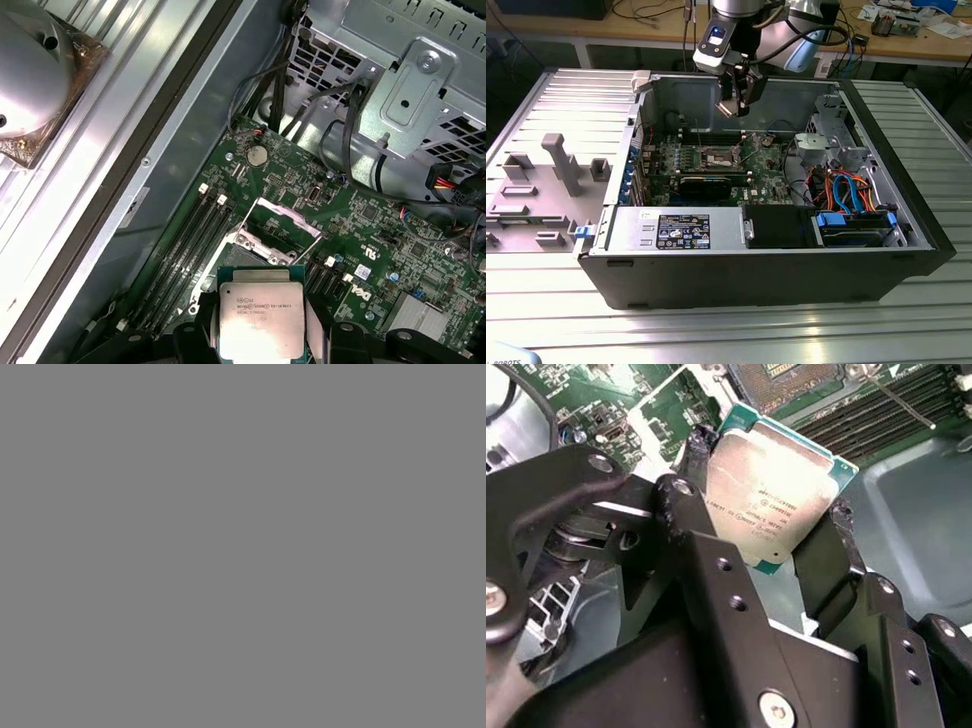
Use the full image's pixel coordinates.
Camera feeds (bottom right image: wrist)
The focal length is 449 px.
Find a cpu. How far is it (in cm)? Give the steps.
Location: (768, 504)
Edges: (708, 461), (815, 523)
Size in the image = sqrt((815 - 708)**2 + (523 - 461)**2) = 124 px
Real size ~ 4.2 cm
Depth = focal length * real size / size in the image = 449 * 4.2 / 124 = 15.2 cm
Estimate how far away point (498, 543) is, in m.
0.071
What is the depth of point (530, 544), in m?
0.086
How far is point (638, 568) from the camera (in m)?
0.112
